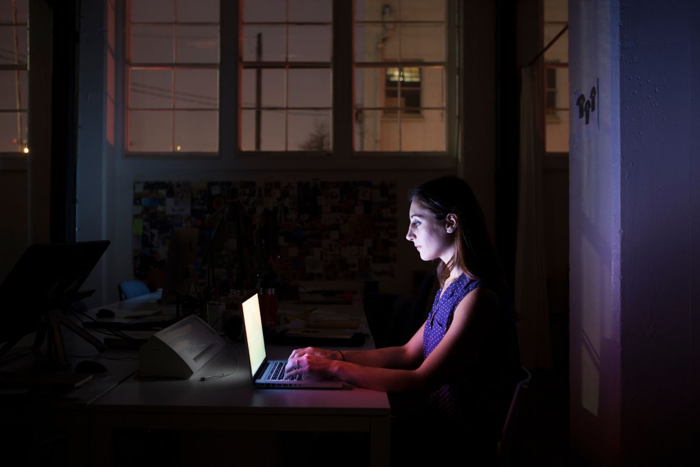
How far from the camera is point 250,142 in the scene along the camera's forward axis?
15.6ft

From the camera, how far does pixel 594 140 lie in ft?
7.48

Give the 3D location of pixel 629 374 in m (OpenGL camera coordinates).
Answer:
(1.22, -0.61, -2.06)

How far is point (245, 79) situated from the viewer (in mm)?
4773

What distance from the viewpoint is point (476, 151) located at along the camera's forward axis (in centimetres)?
451

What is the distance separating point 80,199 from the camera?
4.35m

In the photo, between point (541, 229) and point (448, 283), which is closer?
point (448, 283)

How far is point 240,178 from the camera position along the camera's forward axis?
464 centimetres

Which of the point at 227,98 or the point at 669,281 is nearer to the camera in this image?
the point at 669,281

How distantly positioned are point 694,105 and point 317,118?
330 centimetres

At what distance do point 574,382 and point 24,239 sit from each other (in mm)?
4725

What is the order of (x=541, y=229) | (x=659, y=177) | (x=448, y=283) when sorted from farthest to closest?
(x=541, y=229) → (x=659, y=177) → (x=448, y=283)

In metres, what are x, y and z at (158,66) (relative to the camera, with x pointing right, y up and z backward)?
(-1.93, 1.68, -4.78)

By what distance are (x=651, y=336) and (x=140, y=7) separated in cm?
513

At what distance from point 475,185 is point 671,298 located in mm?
2562

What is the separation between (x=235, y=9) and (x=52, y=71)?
1.76 meters

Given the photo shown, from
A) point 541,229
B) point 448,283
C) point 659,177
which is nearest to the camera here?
point 448,283

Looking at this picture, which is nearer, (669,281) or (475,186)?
(669,281)

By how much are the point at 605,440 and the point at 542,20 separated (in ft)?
12.5

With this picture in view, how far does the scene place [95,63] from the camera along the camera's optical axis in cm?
442

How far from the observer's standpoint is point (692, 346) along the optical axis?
2.06 meters

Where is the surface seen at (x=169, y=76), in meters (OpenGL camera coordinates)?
(-1.83, 1.59, -4.82)

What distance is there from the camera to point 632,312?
2059 mm
